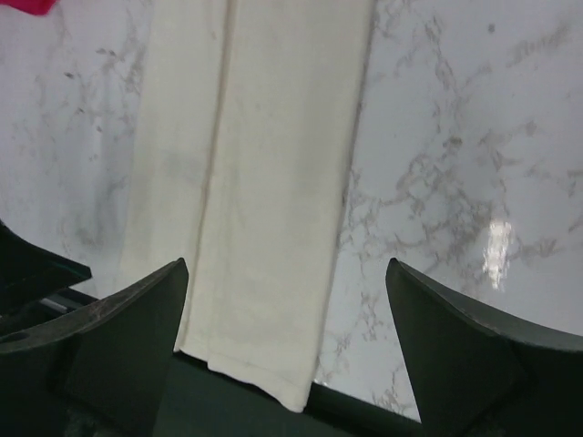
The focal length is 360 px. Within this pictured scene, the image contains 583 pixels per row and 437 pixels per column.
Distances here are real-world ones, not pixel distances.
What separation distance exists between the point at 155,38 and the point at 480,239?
0.378 m

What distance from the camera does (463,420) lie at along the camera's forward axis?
85 millimetres

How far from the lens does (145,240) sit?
41.5 centimetres

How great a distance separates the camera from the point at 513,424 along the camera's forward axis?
6.9 cm

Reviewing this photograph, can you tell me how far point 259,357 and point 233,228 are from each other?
0.131 m

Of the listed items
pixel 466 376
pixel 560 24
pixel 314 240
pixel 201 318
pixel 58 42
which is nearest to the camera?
pixel 466 376

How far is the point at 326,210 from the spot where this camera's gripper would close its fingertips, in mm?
171

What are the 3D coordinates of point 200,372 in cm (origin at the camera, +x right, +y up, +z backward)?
(-9.8, -16.9, -39.1)

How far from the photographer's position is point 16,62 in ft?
1.629

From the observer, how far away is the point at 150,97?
1.291 feet

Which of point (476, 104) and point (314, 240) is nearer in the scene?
point (476, 104)

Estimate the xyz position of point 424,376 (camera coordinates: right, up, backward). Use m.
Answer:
(0.042, -0.049, -0.110)

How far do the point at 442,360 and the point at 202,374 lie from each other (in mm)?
350

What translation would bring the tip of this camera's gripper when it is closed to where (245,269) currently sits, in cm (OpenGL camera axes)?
(-4.2, -2.9, -20.7)

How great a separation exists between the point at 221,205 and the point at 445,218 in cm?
21.0

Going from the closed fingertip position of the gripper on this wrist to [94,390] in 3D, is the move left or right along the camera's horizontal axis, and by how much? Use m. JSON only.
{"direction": "left", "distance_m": 0.042}

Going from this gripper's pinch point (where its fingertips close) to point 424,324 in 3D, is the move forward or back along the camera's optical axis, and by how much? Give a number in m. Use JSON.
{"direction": "back", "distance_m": 0.040}

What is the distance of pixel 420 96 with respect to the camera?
27.3cm

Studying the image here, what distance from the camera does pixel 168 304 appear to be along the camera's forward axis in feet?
0.418

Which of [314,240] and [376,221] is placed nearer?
[376,221]

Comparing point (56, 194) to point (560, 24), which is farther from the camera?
point (56, 194)

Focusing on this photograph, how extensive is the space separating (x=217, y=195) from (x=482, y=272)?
0.815 feet

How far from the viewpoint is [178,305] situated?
138 mm

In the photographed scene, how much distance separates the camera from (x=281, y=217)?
33.4 cm

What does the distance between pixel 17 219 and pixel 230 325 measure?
0.397 m

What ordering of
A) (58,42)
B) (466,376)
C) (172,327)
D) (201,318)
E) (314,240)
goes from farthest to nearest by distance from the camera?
(58,42) > (201,318) > (314,240) > (172,327) > (466,376)

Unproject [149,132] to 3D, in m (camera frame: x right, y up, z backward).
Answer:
(-0.157, 0.098, -0.398)
